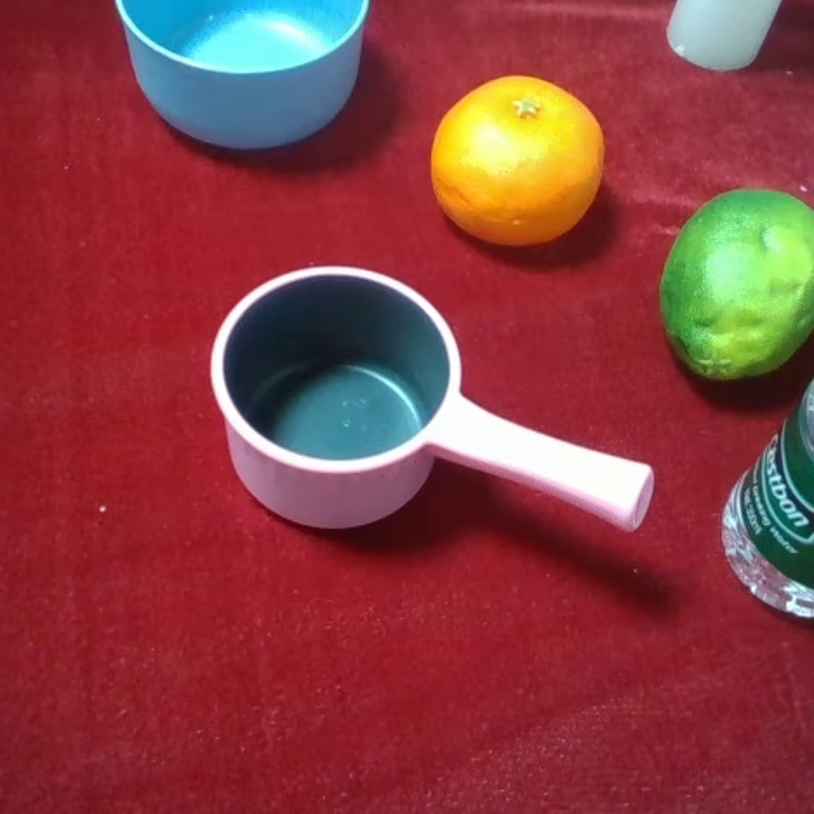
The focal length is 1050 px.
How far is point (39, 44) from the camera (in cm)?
54.2
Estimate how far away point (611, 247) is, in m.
0.488
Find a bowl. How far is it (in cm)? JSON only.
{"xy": [242, 51], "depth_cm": 54.4}
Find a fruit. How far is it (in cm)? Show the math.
Location: (519, 159)
Edges: (430, 160), (604, 160)
Size in the image = 604 - 430 = 174 px
Real size: about 7.5 cm
Distance from the camera = focal length * real size / size in the image = 1050 * 7.5 / 174 = 45.3 cm
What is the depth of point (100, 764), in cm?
35.3
